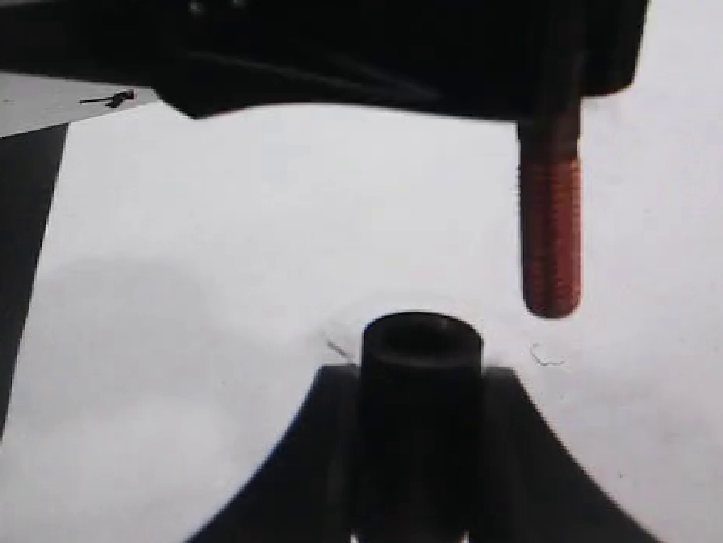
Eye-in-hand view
Query: If I drew a straight line from the black sleeve at 420,449 to the point at 60,505, how long would it be? Use a full sentence.
Result: The distance from the black sleeve at 420,449 to the point at 60,505 is 27.7cm.
Query: Which has more distance from the camera: the point at 700,344 or the point at 319,79? Use a full sentence.
Result: Between the point at 319,79 and the point at 700,344, the object deeper in the scene is the point at 700,344.
Query: Estimate how far from the lens the point at 225,122 is. Use a full sentence.
Result: In camera coordinates, the point at 225,122 has a depth of 59.9cm.
Query: What's the camera depth reading for the black sleeve at 420,449? Use a full sentence.
Result: Seen from the camera, the black sleeve at 420,449 lies at a depth of 9.8cm.
Query: Between the point at 82,486 and the point at 512,506, which is further from where the shot was taken? Use a full sentence.
Result: Between the point at 512,506 and the point at 82,486, the object deeper in the scene is the point at 82,486.
Query: Tell me which of the point at 531,526 and the point at 60,505 is more distant from the lens. Use a full sentence.
Result: When the point at 531,526 and the point at 60,505 are compared by camera distance, the farther is the point at 60,505.
Query: How much is the distance from the point at 82,486 to the point at 512,506? Use a full sentence.
Result: The point at 82,486 and the point at 512,506 sit about 29.6cm from each other.
